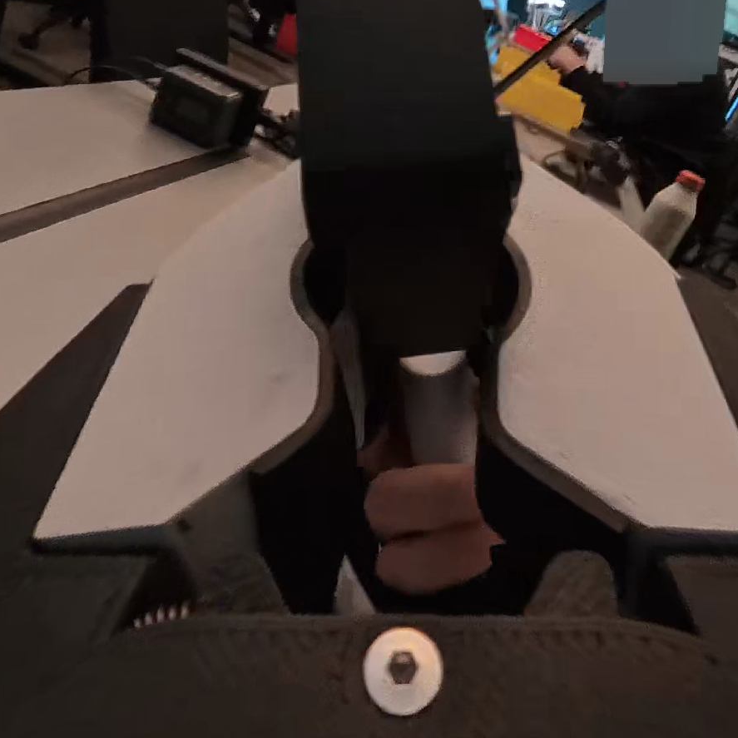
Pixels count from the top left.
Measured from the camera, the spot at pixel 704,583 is 63 mm away.
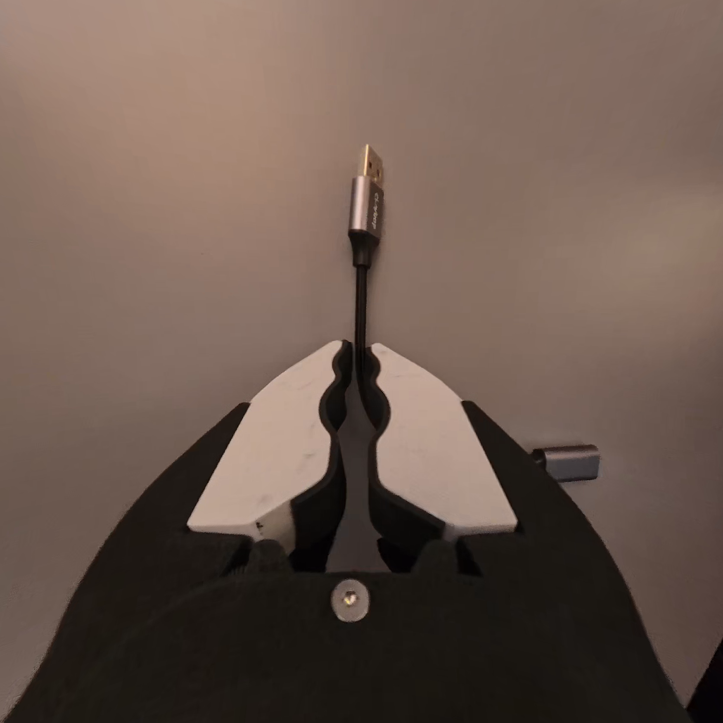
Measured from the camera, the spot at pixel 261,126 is 132 mm away.
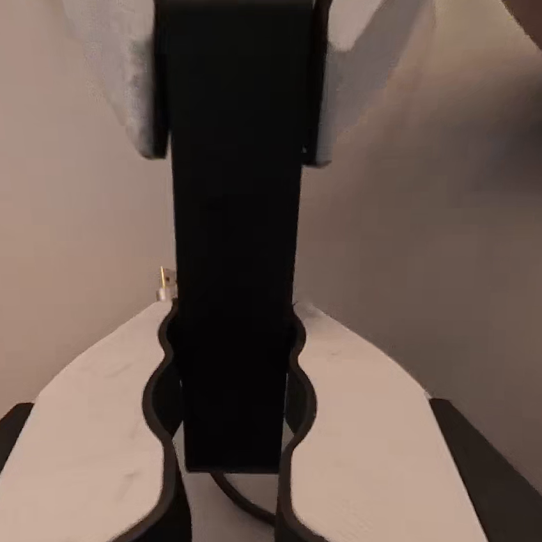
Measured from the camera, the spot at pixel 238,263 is 101 mm away.
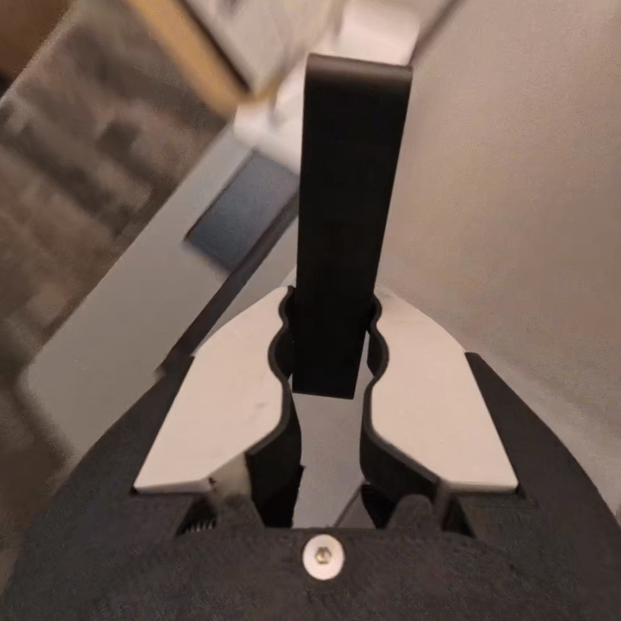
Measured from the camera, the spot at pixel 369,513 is 317 mm away.
